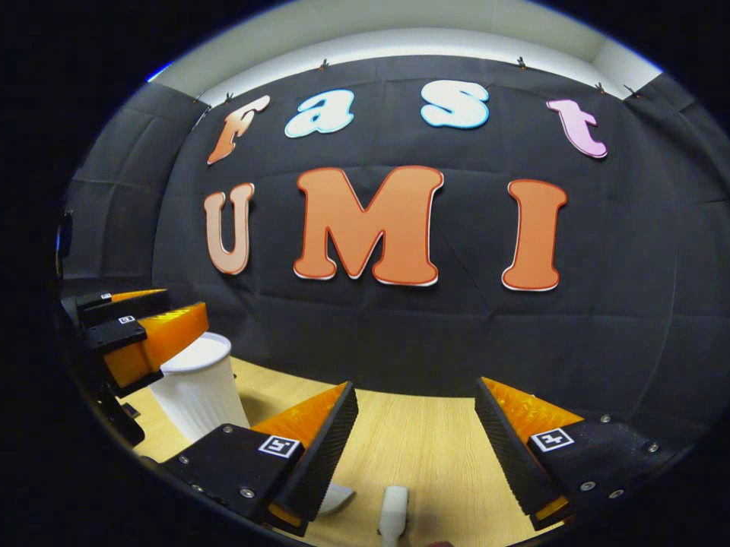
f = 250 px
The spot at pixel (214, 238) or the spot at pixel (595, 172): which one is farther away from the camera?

The spot at pixel (214, 238) lies farther out.

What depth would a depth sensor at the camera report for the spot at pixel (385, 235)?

I'd estimate 421 mm.

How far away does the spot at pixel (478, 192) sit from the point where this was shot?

378 mm from the camera.

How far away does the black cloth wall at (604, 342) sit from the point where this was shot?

Estimated at 320 mm.

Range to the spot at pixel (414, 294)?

Somewhere near 430 mm.

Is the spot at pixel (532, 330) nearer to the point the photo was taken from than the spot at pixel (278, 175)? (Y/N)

Y.

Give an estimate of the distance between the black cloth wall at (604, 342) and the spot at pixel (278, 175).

The distance is about 854 mm.

